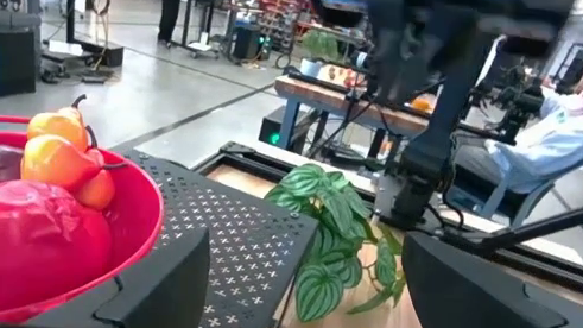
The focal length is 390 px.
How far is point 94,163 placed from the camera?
0.687ft

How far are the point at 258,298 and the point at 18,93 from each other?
3961mm

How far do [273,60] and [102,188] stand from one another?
6.465 meters

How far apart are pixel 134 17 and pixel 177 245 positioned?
7.071 metres

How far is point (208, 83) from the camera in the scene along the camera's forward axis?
16.816 ft

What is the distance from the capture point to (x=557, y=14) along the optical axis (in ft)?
0.837

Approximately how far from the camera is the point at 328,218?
0.421 m

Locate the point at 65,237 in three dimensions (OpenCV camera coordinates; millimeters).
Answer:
(-93, 30, 153)

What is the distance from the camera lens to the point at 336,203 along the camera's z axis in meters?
0.433

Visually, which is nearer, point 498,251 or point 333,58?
point 498,251

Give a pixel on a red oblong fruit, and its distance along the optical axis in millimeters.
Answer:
(0,238), 130 millimeters

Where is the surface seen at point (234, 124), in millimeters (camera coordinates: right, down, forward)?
(-578, -396, 3878)

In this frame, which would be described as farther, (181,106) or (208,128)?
(181,106)

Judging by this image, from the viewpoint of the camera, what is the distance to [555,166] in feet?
5.737

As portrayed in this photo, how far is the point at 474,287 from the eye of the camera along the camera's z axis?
0.075 metres

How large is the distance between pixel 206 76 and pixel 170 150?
2.639m

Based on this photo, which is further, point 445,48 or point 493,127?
point 493,127

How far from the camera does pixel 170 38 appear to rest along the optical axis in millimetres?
6149
